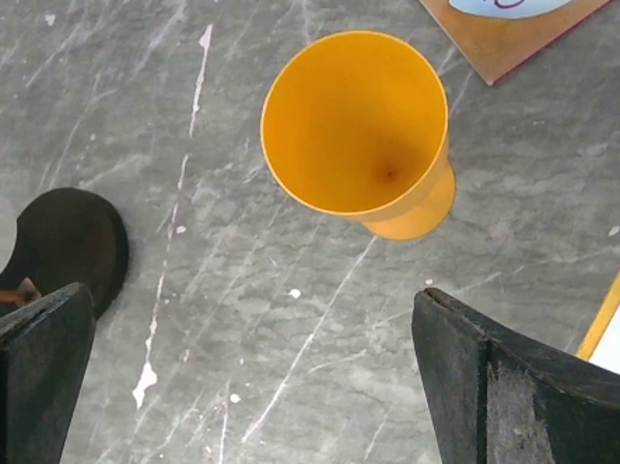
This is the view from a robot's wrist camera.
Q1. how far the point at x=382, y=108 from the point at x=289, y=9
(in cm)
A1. 18.7 centimeters.

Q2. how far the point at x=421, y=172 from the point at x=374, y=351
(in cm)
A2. 13.4 centimeters.

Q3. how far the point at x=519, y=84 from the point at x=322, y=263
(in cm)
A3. 18.4 centimeters.

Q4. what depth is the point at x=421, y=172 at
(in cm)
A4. 33.9 centimeters.

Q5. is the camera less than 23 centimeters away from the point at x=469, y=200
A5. No.

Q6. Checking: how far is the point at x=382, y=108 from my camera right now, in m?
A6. 0.299 meters.

